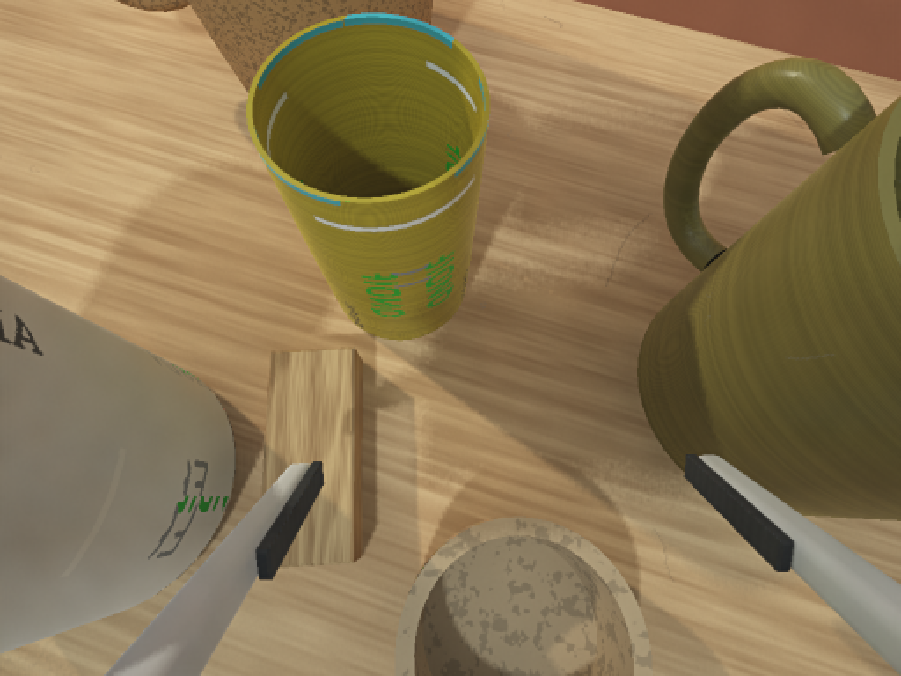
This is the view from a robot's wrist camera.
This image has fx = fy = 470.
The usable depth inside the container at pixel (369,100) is 76 mm.
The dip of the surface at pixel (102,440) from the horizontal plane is 90°.
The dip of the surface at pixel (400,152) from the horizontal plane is 90°.
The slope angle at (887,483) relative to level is 90°.
